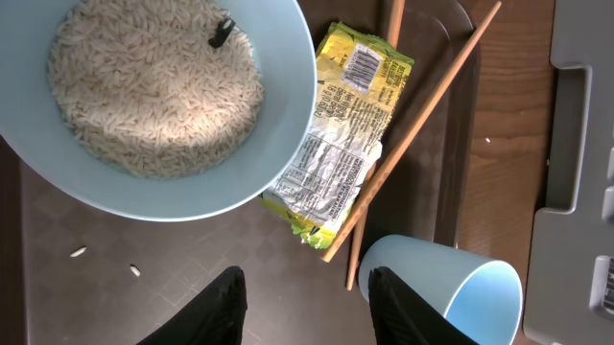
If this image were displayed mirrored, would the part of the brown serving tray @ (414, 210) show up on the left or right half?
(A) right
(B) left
B
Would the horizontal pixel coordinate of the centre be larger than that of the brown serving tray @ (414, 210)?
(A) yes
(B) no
B
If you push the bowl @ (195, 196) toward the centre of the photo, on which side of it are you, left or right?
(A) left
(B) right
A
